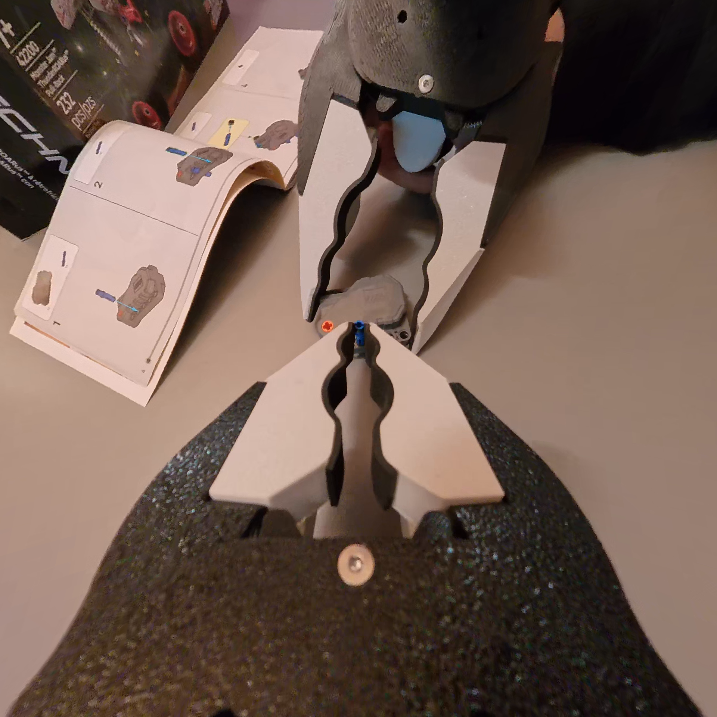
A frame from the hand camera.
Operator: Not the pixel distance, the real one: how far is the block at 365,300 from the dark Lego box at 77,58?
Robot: Taking depth into account, the block at 365,300 and the dark Lego box at 77,58 are 25.2 cm apart.
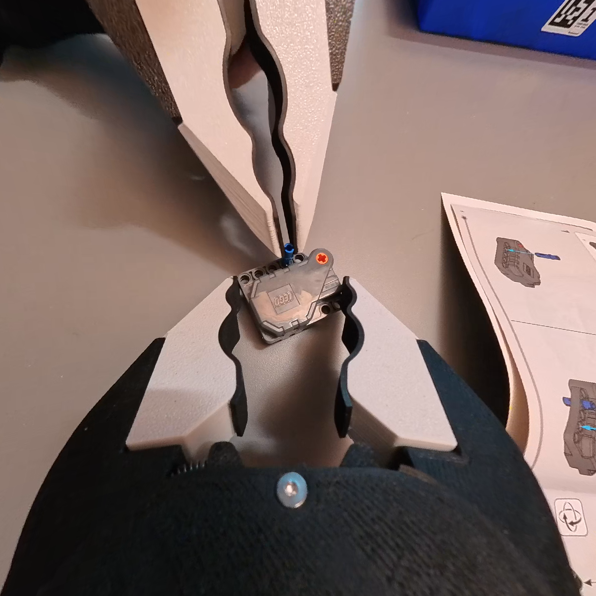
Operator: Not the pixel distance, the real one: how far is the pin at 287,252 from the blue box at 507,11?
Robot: Taking depth into account, the pin at 287,252 and the blue box at 507,11 are 31.2 cm apart.
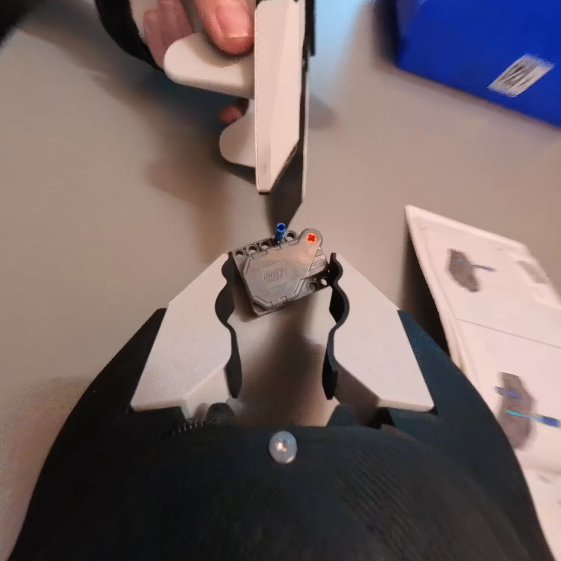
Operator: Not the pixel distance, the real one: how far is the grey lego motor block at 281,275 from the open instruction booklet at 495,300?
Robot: Taking depth into account, the grey lego motor block at 281,275 and the open instruction booklet at 495,300 are 15.6 cm apart.
